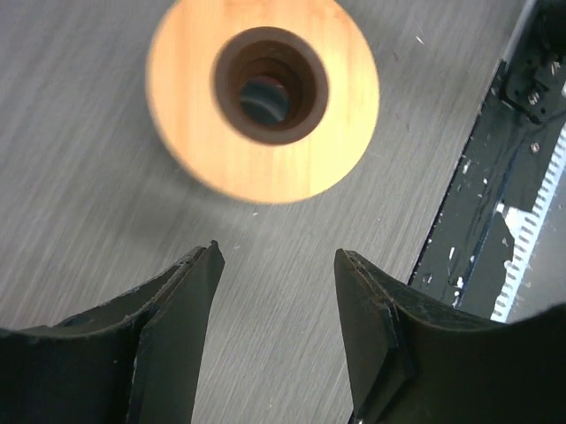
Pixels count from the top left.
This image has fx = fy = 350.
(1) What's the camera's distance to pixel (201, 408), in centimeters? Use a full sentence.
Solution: Along the camera's viewing axis, pixel (201, 408) is 30.6 centimeters out.
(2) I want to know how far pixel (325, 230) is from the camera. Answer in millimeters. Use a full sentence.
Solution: Pixel (325, 230) lies at roughly 335 millimeters from the camera.
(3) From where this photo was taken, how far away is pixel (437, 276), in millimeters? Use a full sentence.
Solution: The estimated depth of pixel (437, 276) from the camera is 363 millimeters.
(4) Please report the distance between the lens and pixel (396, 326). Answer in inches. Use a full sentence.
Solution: From the lens, pixel (396, 326) is about 3.0 inches away.
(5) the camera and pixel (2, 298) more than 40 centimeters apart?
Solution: No.
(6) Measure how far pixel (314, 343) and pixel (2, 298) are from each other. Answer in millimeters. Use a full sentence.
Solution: In the real scene, pixel (314, 343) and pixel (2, 298) are separated by 265 millimeters, point to point.
